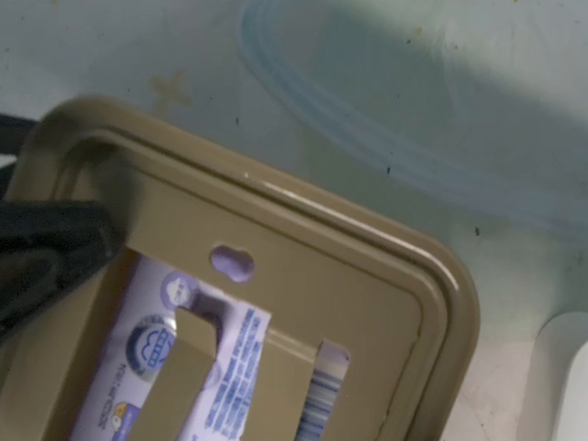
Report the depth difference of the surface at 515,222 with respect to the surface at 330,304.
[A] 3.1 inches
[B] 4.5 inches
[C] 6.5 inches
A

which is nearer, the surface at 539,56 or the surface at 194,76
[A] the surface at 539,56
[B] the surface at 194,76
A

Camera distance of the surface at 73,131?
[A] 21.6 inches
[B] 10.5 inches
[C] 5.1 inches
C

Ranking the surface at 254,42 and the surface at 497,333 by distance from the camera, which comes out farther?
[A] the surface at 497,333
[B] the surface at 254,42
B

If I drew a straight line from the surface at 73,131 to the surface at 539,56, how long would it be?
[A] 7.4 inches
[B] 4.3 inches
A

